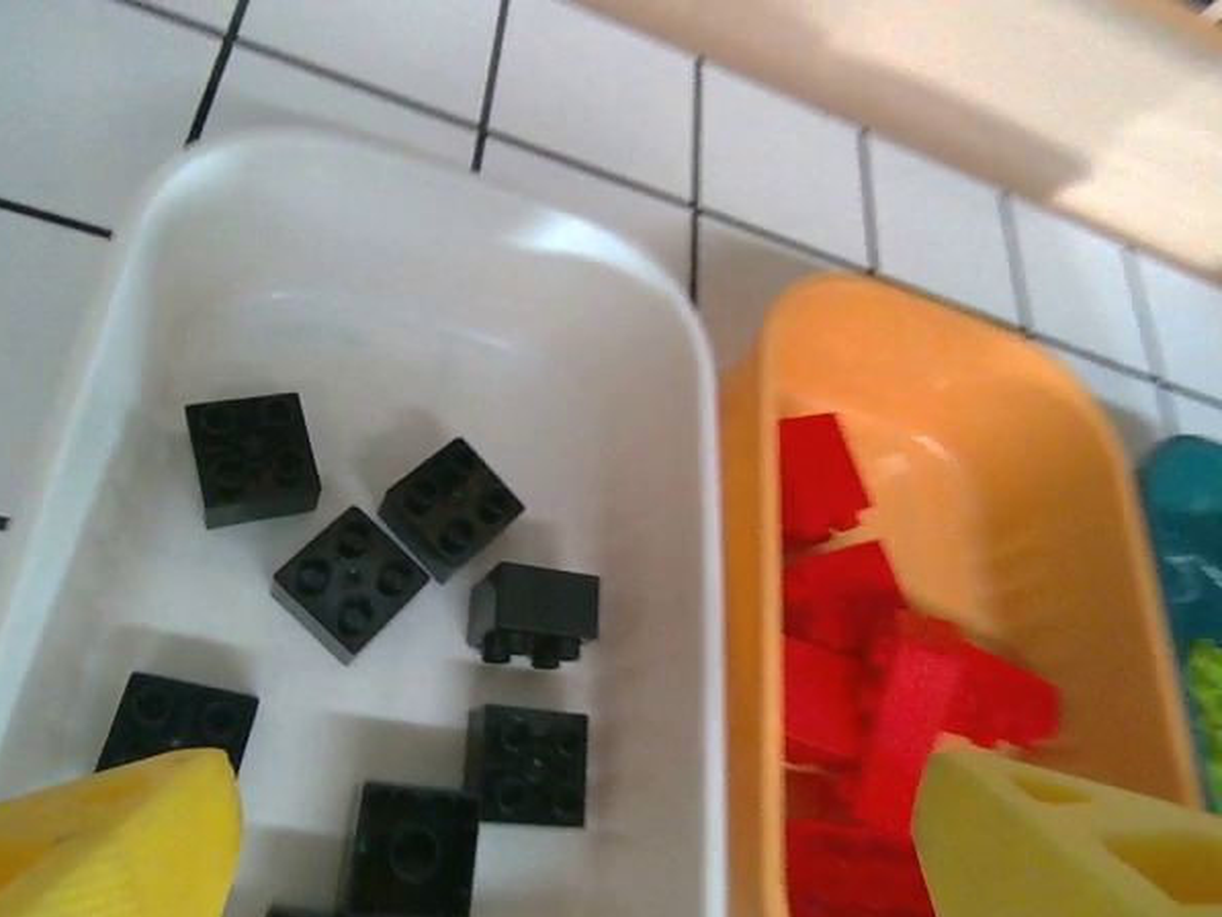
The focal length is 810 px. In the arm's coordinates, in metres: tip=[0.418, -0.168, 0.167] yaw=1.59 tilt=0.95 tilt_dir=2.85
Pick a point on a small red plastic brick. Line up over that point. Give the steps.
Small red plastic brick: at (823, 496)
Spot straight below the gripper: (366, 825)
Offset right in the picture: about 0.146 m
Offset up in the picture: about 0.110 m
Picture right, in the arm's axes = (cos(yaw), sin(yaw)) = (cos(1.59), sin(1.59)) = (-0.019, 1.000)
Picture up, in the arm's axes = (-sin(yaw), cos(yaw)) = (-1.000, -0.019)
Move = offset right * picture right + offset up * picture up = 0.146 * (-0.019, 1.000) + 0.110 * (-1.000, -0.019) = (-0.113, 0.144) m
Goal = tip + move = (0.418, -0.168) + (-0.113, 0.144) = (0.305, -0.024) m
Length of the move = sqrt((-0.113)^2 + 0.144^2) = 0.183 m
Lined up before moving (within 0.02 m)? 0.183 >= 0.02, so no
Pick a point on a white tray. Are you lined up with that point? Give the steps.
White tray: at (432, 308)
Spot straight below the gripper: (366, 825)
Offset right in the picture: about 0.007 m
Offset up in the picture: about 0.166 m
Picture right, in the arm's axes = (cos(yaw), sin(yaw)) = (cos(1.59), sin(1.59)) = (-0.019, 1.000)
Picture up, in the arm's axes = (-sin(yaw), cos(yaw)) = (-1.000, -0.019)
Move = offset right * picture right + offset up * picture up = 0.007 * (-0.019, 1.000) + 0.166 * (-1.000, -0.019) = (-0.166, 0.004) m
Goal = tip + move = (0.418, -0.168) + (-0.166, 0.004) = (0.252, -0.164) m
Length of the move = sqrt((-0.166)^2 + 0.004^2) = 0.166 m
Lined up (within 0.02 m)? 0.166 >= 0.02, so no
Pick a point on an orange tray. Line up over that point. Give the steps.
Orange tray: at (1006, 516)
Spot straight below the gripper: (366, 825)
Offset right in the picture: about 0.251 m
Offset up in the picture: about 0.124 m
Picture right, in the arm's axes = (cos(yaw), sin(yaw)) = (cos(1.59), sin(1.59)) = (-0.019, 1.000)
Picture up, in the arm's axes = (-sin(yaw), cos(yaw)) = (-1.000, -0.019)
Move = offset right * picture right + offset up * picture up = 0.251 * (-0.019, 1.000) + 0.124 * (-1.000, -0.019) = (-0.129, 0.249) m
Goal = tip + move = (0.418, -0.168) + (-0.129, 0.249) = (0.289, 0.081) m
Length of the move = sqrt((-0.129)^2 + 0.249^2) = 0.280 m
Lined up before moving (within 0.02 m)? 0.280 >= 0.02, so no
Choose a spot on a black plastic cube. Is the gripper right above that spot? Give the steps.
Black plastic cube: at (254, 461)
Spot straight below the gripper: (366, 825)
Offset right in the picture: about -0.041 m
Offset up in the picture: about 0.095 m
Picture right, in the arm's axes = (cos(yaw), sin(yaw)) = (cos(1.59), sin(1.59)) = (-0.019, 1.000)
Picture up, in the arm's axes = (-sin(yaw), cos(yaw)) = (-1.000, -0.019)
Move = offset right * picture right + offset up * picture up = -0.041 * (-0.019, 1.000) + 0.095 * (-1.000, -0.019) = (-0.094, -0.043) m
Goal = tip + move = (0.418, -0.168) + (-0.094, -0.043) = (0.324, -0.211) m
Length of the move = sqrt((-0.094)^2 + (-0.043)^2) = 0.103 m
Lined up (within 0.02 m)? 0.103 >= 0.02, so no
